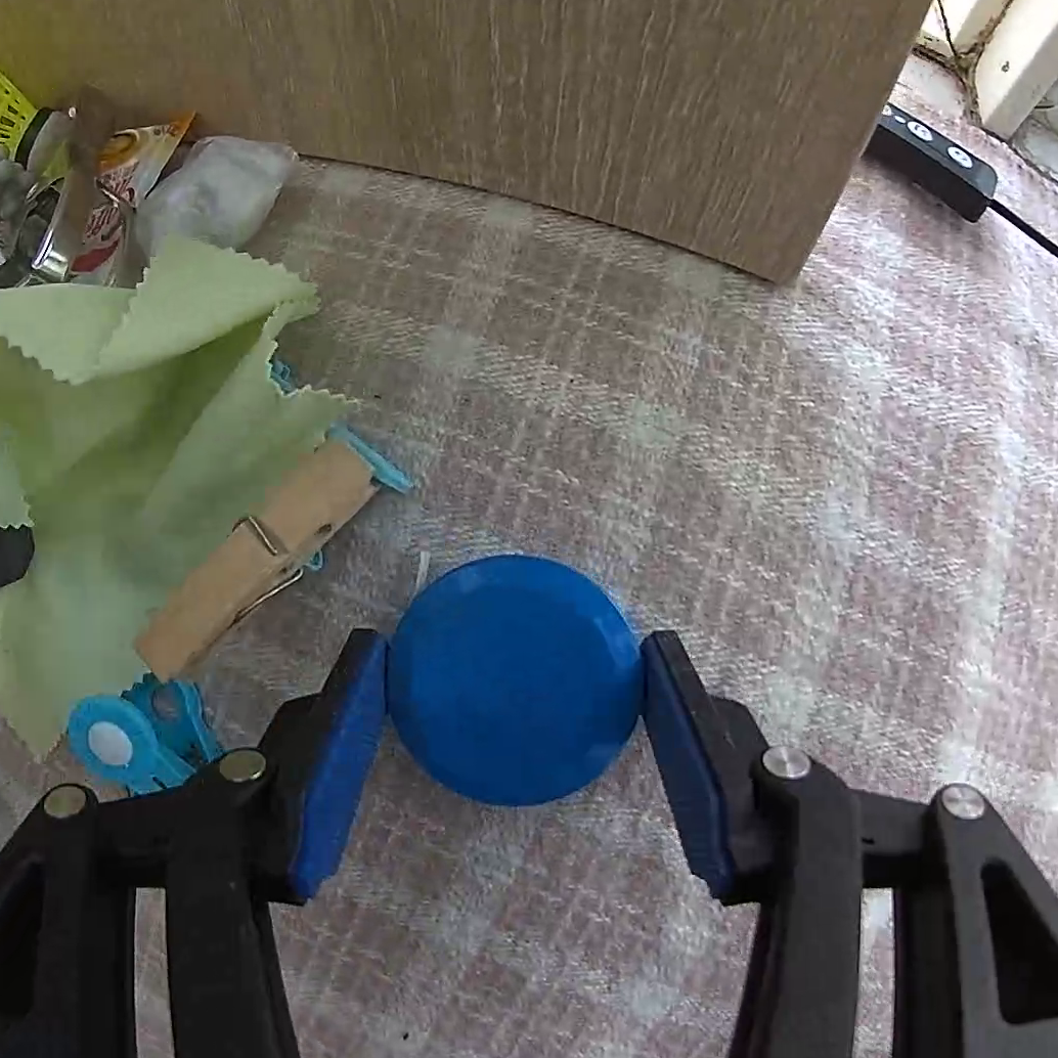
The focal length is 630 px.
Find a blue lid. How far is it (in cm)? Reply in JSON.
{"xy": [513, 677], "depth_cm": 10.1}
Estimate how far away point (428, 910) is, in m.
0.102
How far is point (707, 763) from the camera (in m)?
0.076
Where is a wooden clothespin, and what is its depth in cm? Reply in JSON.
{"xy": [314, 502], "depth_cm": 10.3}
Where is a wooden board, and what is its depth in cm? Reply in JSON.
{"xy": [650, 17], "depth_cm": 7.5}
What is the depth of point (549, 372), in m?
0.118
